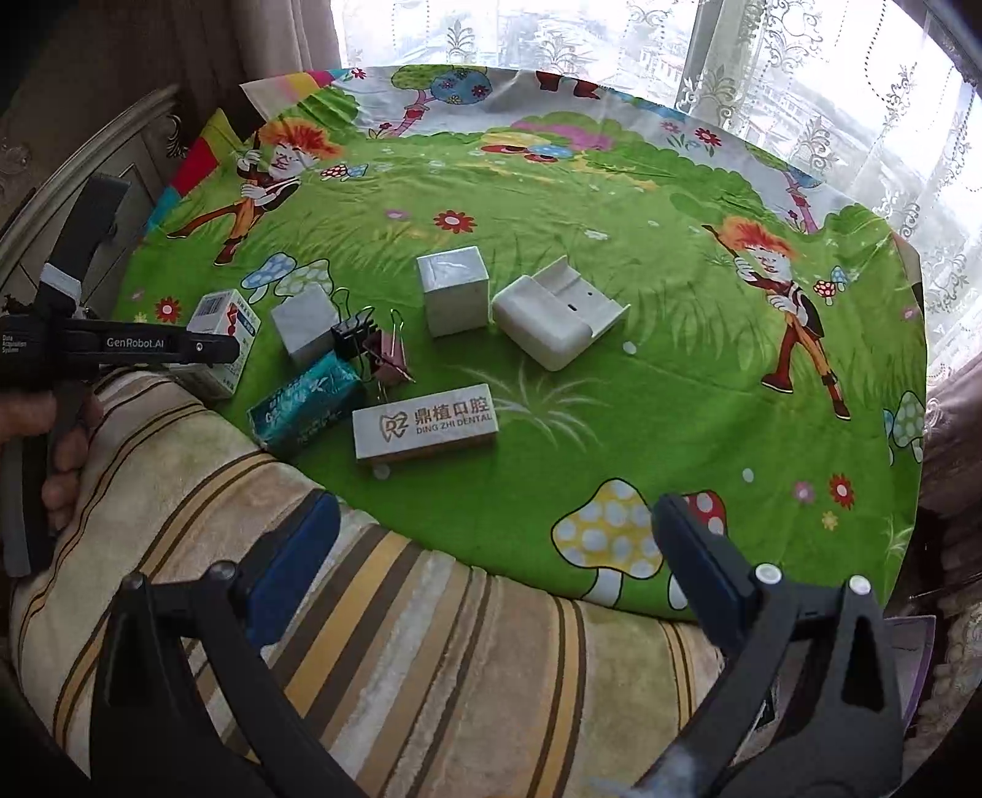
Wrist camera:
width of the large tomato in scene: not in the image
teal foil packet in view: yes
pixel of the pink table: not found
